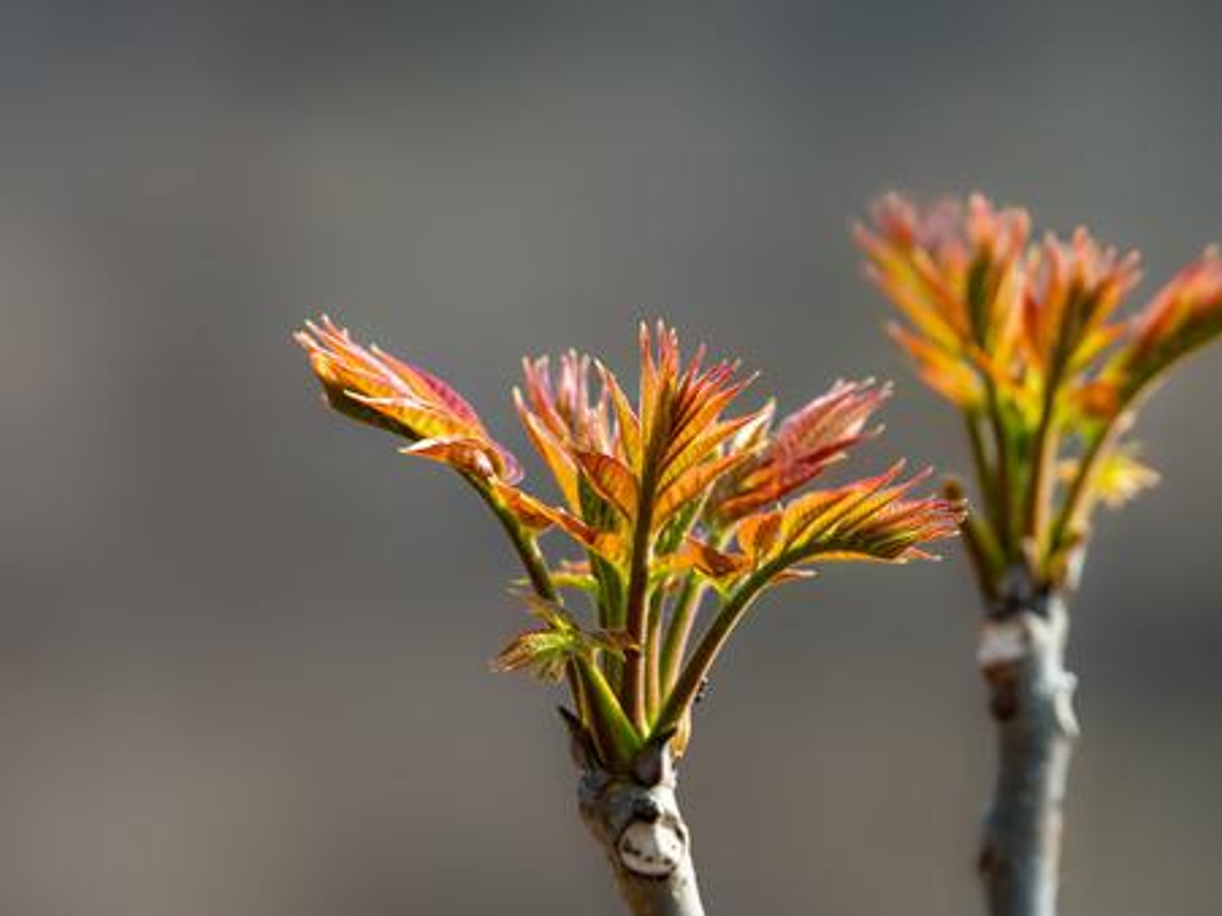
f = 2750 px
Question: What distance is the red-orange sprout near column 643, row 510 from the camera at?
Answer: 33.6 centimetres

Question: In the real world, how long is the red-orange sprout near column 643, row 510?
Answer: 7.7 centimetres

